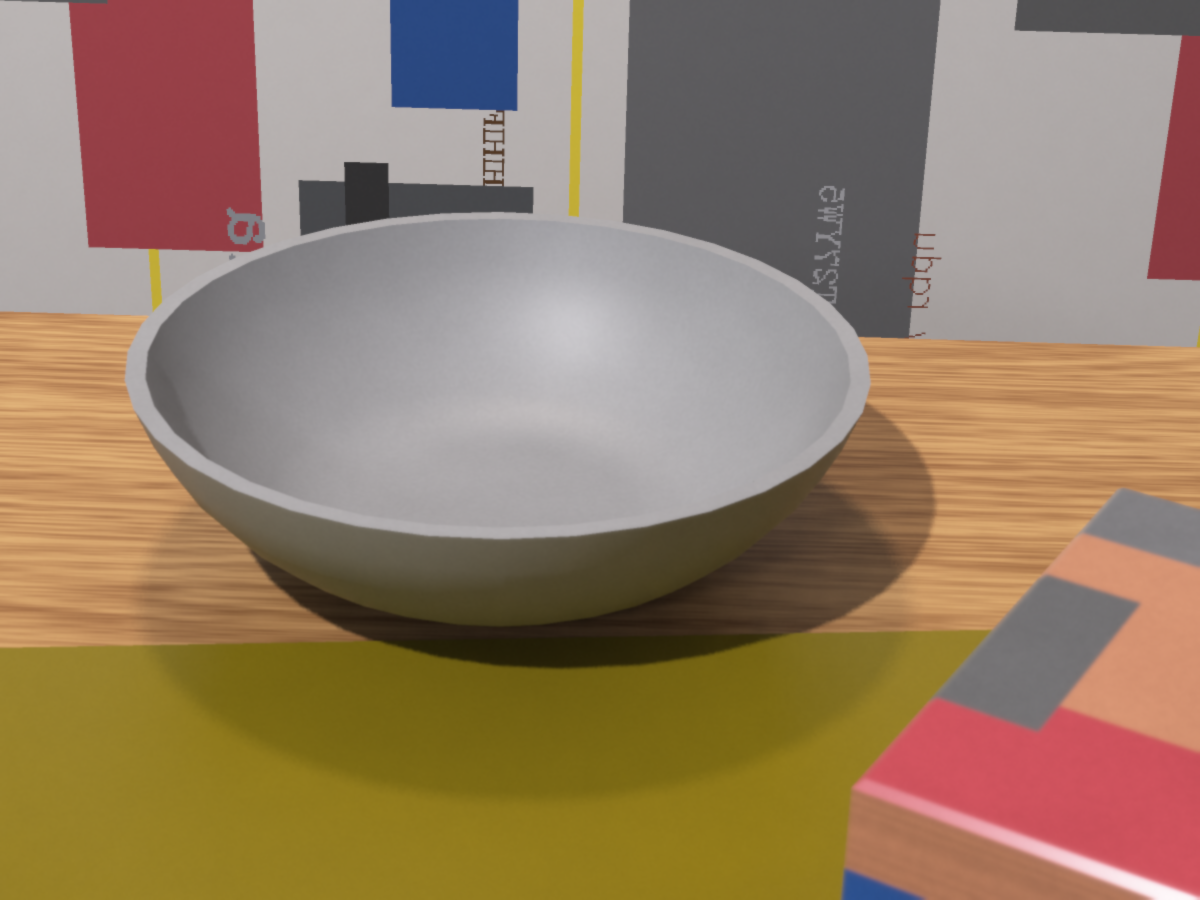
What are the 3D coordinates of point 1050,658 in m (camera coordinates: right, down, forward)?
(0.041, 0.019, 0.219)

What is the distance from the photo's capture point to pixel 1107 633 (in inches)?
8.79

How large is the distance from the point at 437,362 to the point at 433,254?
0.02 meters

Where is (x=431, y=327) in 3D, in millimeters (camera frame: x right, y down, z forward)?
(-29, -21, 410)

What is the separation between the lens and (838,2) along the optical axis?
68.2 cm

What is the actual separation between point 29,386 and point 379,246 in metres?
0.07

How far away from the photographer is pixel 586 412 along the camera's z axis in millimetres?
405

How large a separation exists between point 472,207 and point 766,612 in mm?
368

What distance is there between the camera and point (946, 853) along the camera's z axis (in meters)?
0.20

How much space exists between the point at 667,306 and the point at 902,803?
0.21 meters

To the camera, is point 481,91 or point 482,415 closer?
point 482,415

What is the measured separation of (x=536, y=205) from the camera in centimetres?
71.3

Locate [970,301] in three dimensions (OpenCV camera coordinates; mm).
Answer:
(112, -45, 725)

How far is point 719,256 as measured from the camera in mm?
401

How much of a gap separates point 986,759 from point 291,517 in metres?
0.14

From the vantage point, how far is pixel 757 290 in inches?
15.56

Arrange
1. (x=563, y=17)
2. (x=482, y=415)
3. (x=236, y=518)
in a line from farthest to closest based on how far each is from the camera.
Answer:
(x=563, y=17), (x=482, y=415), (x=236, y=518)

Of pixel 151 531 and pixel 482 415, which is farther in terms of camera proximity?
pixel 482 415

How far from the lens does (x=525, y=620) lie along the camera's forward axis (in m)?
0.34

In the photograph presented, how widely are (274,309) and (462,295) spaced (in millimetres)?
34

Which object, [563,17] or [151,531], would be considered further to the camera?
[563,17]

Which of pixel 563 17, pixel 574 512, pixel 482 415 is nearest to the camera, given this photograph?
pixel 574 512

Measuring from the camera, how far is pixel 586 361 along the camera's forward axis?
40.9cm
